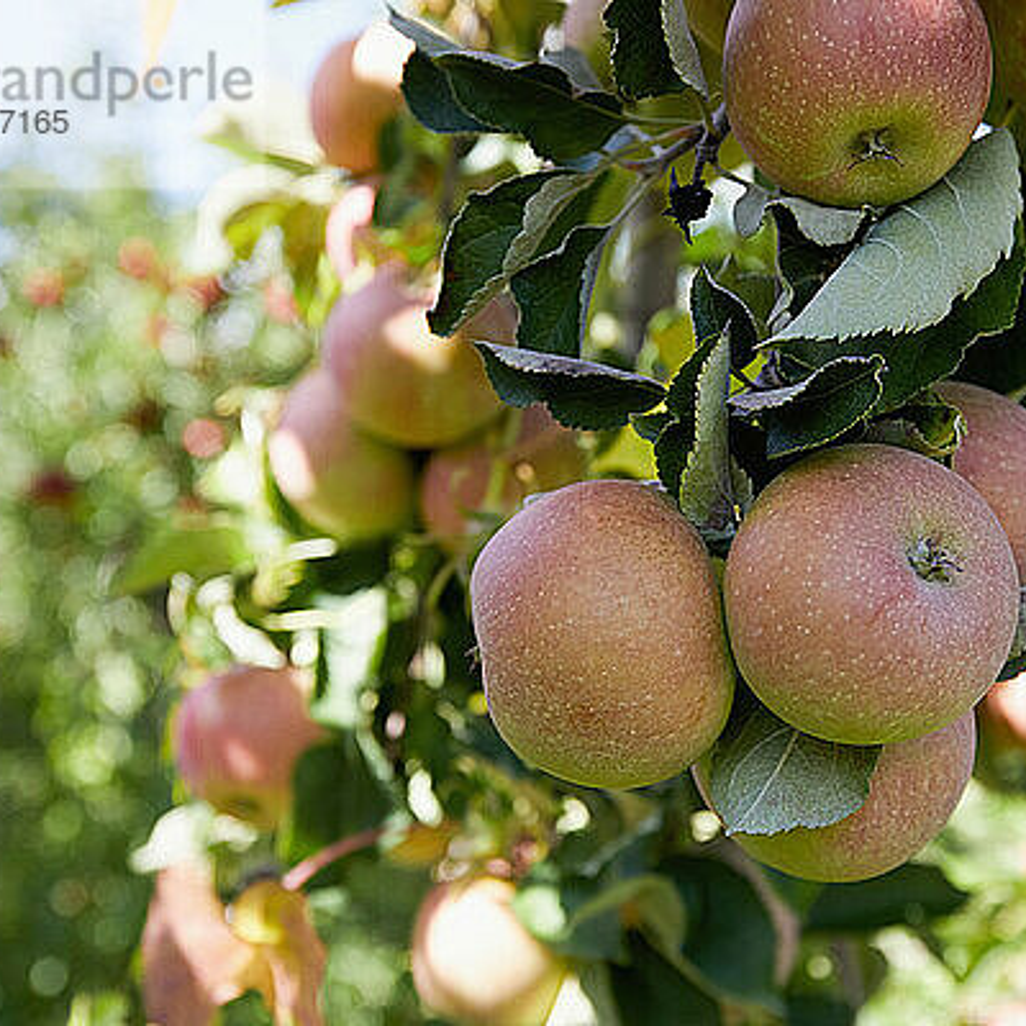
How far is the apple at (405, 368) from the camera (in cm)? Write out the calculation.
Opposite edges: (320, 339), (512, 339)
Actual span ≈ 11.8 cm
Apparent span = 512 - 320 = 192 px
Focal length ≈ 1350 px
Depth = focal length · actual span / apparent span = 1350 · 11.8 / 192 = 83.0 cm
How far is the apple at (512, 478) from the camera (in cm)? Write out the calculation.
Opposite edges: (421, 520), (575, 433)
Actual span ≈ 10.7 cm
Apparent span = √((575 - 421)² + (520 - 433)²) = 177 px
Depth = focal length · actual span / apparent span = 1350 · 10.7 / 177 = 81.6 cm
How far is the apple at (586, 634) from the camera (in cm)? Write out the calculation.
Opposite edges: (601, 479), (601, 788)
Actual span ≈ 9.9 cm
Apparent span = 788 - 479 = 309 px
Depth = focal length · actual span / apparent span = 1350 · 9.9 / 309 = 43.3 cm
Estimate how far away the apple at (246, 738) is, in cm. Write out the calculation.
Opposite edges: (262, 666), (262, 829)
Actual span ≈ 11.6 cm
Apparent span = 829 - 666 = 163 px
Depth = focal length · actual span / apparent span = 1350 · 11.6 / 163 = 96.1 cm
